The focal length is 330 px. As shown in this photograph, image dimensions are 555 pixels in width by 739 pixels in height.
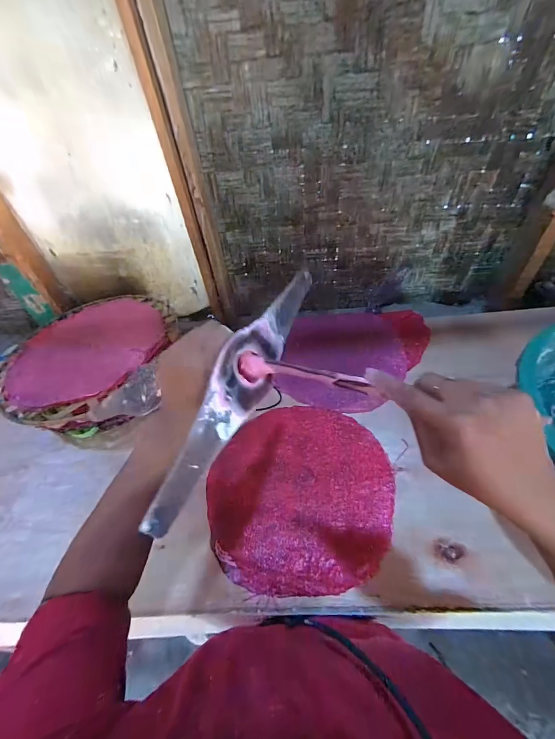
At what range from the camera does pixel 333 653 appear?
0.931ft

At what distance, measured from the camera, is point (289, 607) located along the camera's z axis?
488mm

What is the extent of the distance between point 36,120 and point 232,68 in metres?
0.450

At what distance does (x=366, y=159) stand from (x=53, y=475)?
38.81 inches

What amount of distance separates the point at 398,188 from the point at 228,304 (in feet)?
1.843

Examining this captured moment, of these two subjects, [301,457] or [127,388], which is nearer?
[127,388]

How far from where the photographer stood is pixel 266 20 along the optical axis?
1.976ft

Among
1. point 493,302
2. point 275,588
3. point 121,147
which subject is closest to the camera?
point 275,588

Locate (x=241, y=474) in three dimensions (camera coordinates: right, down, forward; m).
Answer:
(-0.070, 0.203, 0.632)

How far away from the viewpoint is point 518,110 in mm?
708

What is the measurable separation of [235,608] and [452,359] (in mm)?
659

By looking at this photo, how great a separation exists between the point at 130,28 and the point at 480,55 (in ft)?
2.136

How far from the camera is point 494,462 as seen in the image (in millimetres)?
232

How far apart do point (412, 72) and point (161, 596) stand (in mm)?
1060

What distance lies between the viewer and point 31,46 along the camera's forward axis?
0.626 m

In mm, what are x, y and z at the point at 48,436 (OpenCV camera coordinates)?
(-492, 145, 702)

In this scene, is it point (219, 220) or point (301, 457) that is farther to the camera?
point (219, 220)

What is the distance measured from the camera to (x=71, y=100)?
683mm

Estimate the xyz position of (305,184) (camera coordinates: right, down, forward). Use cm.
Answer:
(7.0, -46.9, 82.5)

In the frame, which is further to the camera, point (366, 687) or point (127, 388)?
point (127, 388)

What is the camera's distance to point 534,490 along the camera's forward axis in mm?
230

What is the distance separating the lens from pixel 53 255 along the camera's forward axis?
92.4 centimetres

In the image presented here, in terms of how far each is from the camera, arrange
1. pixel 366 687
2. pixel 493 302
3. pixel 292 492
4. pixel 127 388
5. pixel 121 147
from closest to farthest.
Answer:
1. pixel 366 687
2. pixel 127 388
3. pixel 292 492
4. pixel 121 147
5. pixel 493 302
